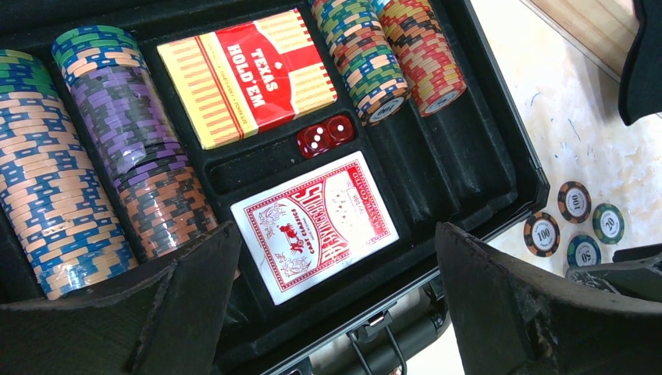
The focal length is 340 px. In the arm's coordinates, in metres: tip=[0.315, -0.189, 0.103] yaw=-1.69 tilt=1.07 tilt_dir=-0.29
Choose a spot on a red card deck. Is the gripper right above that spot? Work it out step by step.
Red card deck: at (315, 226)
Where the gripper would land: (307, 235)
Gap right in the image ≈ 0.005 m
Gap up in the image ≈ 0.007 m
Image right, in the arm's axes = (cos(yaw), sin(yaw)) = (cos(-1.69), sin(-1.69)) = (-0.119, -0.993)
Image up, in the arm's axes = (-sin(yaw), cos(yaw)) = (0.993, -0.119)
Move = gap right × image right + gap up × image up = 0.005 × (-0.119, -0.993) + 0.007 × (0.993, -0.119) = (0.006, -0.006) m
Target = tip + move = (0.315, -0.189) + (0.006, -0.006) = (0.321, -0.195) m
Distance to move = √(0.006² + (-0.006)²) = 0.008 m
Lined up (within 0.02 m)? 0.008 < 0.02, so yes
